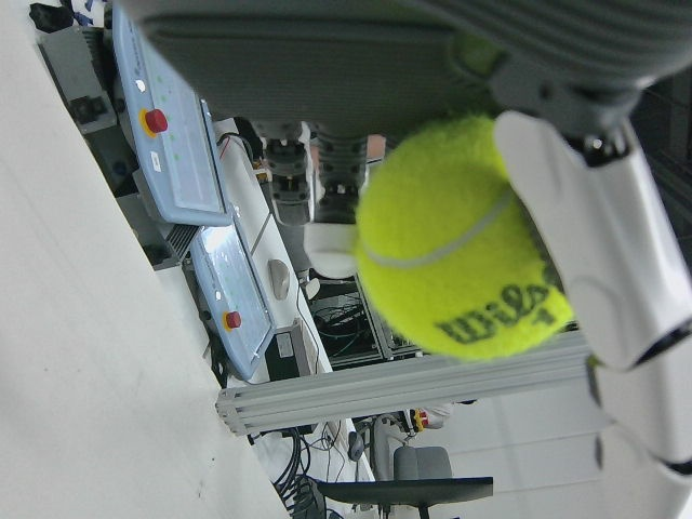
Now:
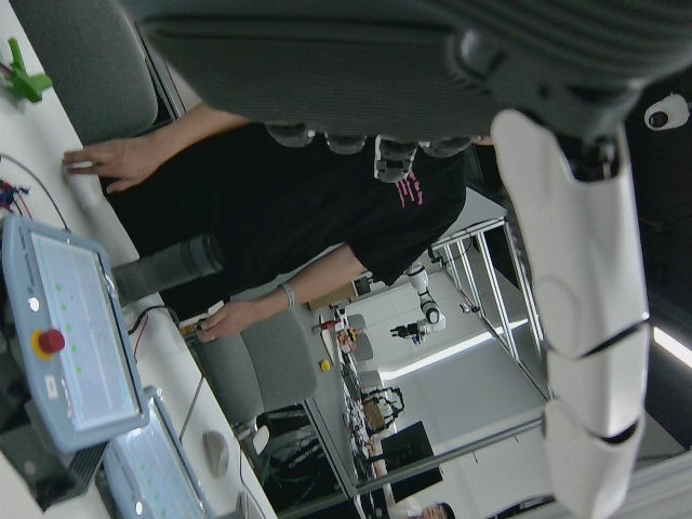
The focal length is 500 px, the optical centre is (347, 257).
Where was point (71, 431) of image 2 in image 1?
[172, 205]
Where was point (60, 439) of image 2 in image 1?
[162, 207]
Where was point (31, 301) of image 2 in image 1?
[138, 82]
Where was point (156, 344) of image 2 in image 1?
[233, 172]
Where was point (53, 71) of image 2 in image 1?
out of view
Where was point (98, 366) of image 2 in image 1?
[191, 160]
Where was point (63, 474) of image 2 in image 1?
[161, 244]
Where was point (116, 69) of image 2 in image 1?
out of view
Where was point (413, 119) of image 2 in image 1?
on the gripper
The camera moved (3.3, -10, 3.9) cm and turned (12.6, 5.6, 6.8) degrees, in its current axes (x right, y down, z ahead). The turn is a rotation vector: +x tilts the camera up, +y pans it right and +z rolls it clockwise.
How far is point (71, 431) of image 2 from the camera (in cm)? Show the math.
Match in image 1: (172, 205)
Lens distortion: small
Corrected for the turn = (172, 205) rotated by (-12.6, -5.6, -6.8) degrees = (115, 341)
Parallax in y = 341 − 431 = -90 px
Pixels from centre = 341 − 257 = 84 px
Depth = (focal length × move down − pixels from centre × move ahead) ÷ parallax = (500 × (-10) − 84 × 3.9) ÷ (-90) = (-5000 − 327.6) ÷ (-90) = -5327.6 ÷ (-90) = 59.2 cm
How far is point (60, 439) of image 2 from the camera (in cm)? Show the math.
Match in image 1: (162, 207)
Lens distortion: small
Corrected for the turn = (162, 207) rotated by (-12.6, -5.6, -6.8) degrees = (104, 344)
Parallax in y = 344 − 439 = -95 px
Pixels from centre = 344 − 257 = 87 px
Depth = (focal length × move down − pixels from centre × move ahead) ÷ parallax = (500 × (-10) − 87 × 3.9) ÷ (-95) = (-5000 − 339.3) ÷ (-95) = -5339.3 ÷ (-95) = 56.2 cm
